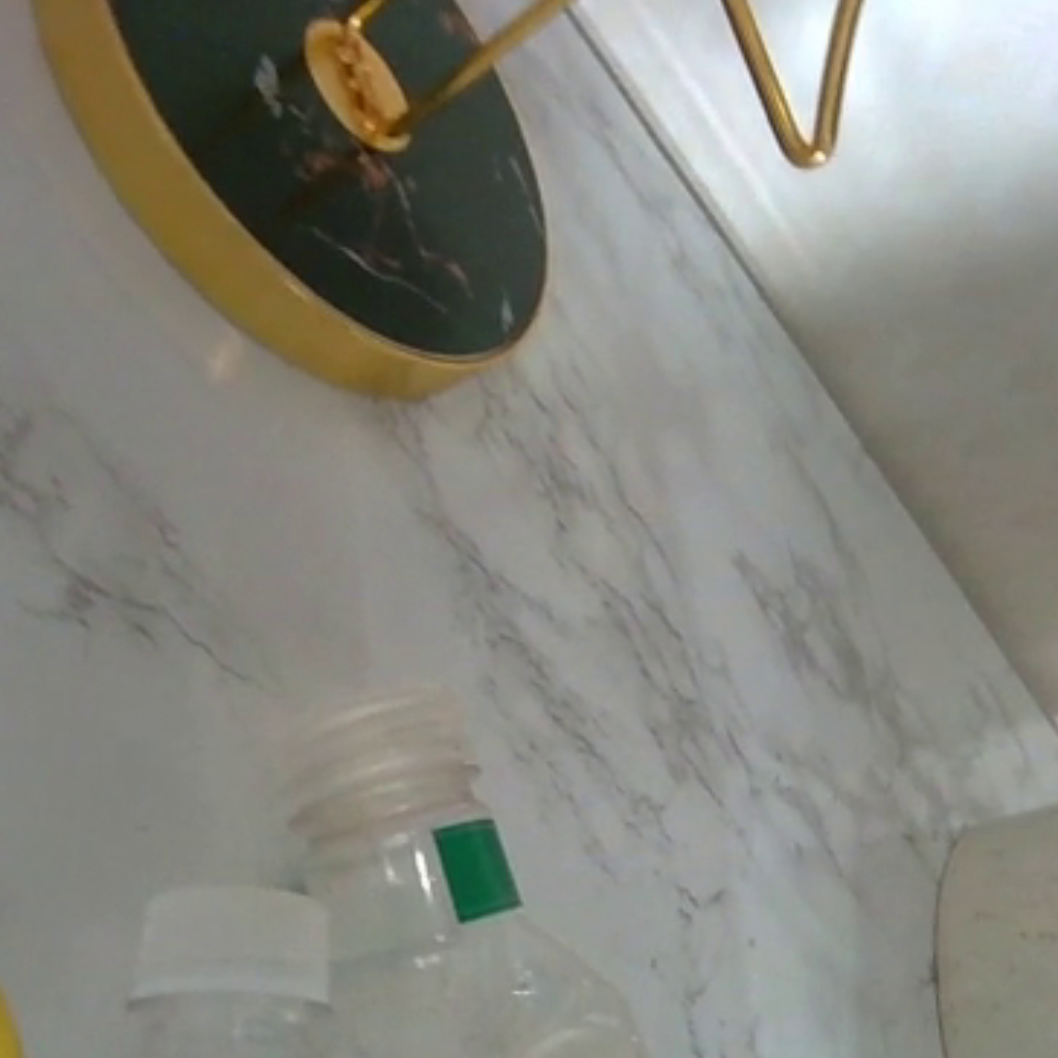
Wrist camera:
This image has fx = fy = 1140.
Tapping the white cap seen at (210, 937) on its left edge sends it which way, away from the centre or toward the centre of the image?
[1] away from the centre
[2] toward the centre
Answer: 2
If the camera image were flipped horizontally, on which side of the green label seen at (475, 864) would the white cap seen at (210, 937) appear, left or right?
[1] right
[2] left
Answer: 1
